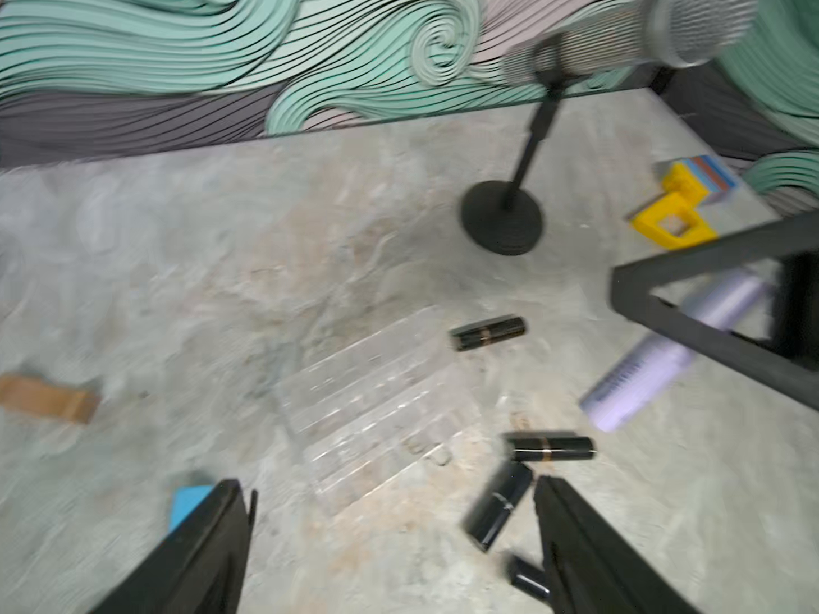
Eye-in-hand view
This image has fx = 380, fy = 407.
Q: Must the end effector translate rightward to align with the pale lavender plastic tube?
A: Yes.
